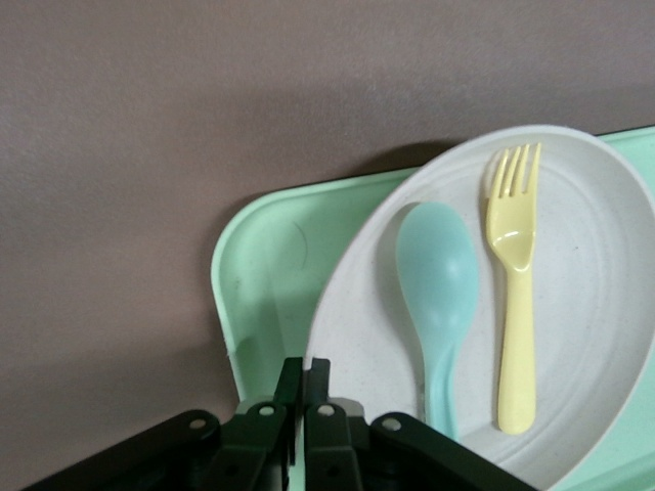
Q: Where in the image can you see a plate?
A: column 605, row 339
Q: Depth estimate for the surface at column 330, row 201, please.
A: approximately 169 mm
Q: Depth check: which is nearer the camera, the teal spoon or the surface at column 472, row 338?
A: the teal spoon
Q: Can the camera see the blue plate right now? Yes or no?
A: no
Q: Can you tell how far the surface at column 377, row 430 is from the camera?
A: approximately 109 mm
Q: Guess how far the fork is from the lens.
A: approximately 192 mm
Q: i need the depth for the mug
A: I can't answer that: there isn't a mug in the photo.
